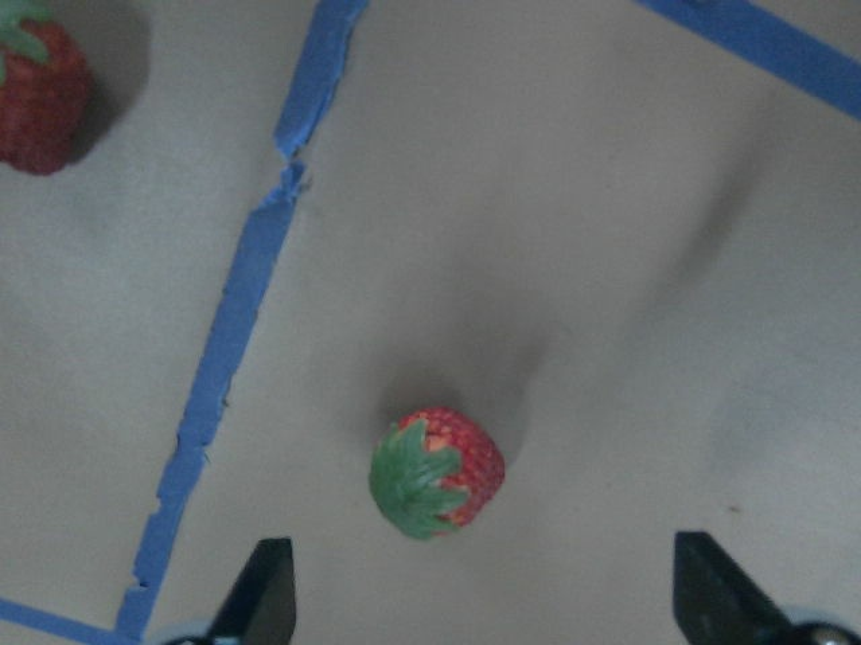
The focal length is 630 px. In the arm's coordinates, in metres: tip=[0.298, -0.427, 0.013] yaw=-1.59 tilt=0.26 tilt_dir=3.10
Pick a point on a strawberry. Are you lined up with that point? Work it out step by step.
Strawberry: pixel (437, 466)
Spot straight below the gripper: (475, 498)
Gap right in the image ≈ -0.010 m
Gap up in the image ≈ 0.029 m
Image right, in the arm's axes = (cos(yaw), sin(yaw)) = (cos(-1.59), sin(-1.59)) = (-0.019, -1.000)
Image up, in the arm's axes = (-sin(yaw), cos(yaw)) = (1.000, -0.019)
Move = gap right × image right + gap up × image up = -0.010 × (-0.019, -1.000) + 0.029 × (1.000, -0.019) = (0.029, 0.009) m
New position = tip + move = (0.298, -0.427) + (0.029, 0.009) = (0.327, -0.418) m
Length of the move = √(0.029² + 0.009²) = 0.030 m
Lined up (within 0.02 m)? 0.030 ≥ 0.02, so no
